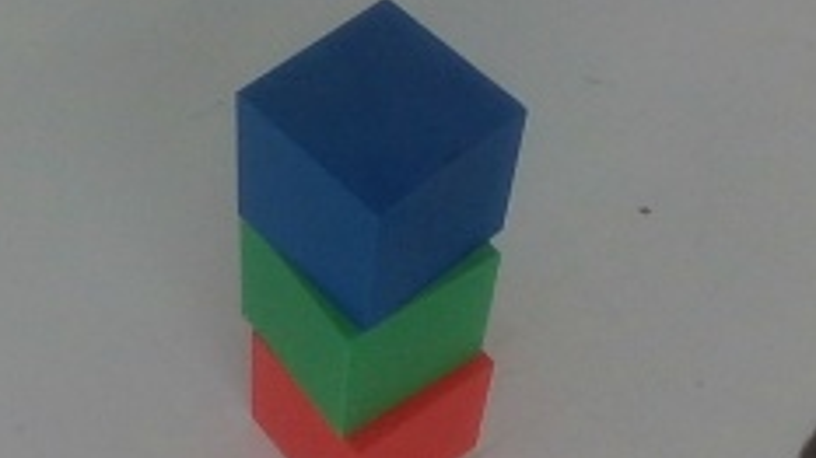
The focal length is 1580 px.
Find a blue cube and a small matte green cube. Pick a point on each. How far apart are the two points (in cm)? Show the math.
Blue cube: pixel (383, 124), depth ≈ 36.8 cm
Small matte green cube: pixel (358, 368), depth ≈ 40.7 cm
Offset across the image ≈ 6.2 cm
Depth offset = 40.7 - 36.8 = 3.9 cm
Straight-line distance = √(offset across the image² + depth offset²) = √(6.2² + 3.9²) = 7.3 cm
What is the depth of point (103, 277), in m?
0.54
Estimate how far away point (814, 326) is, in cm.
51.9
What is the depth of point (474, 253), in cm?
40.7
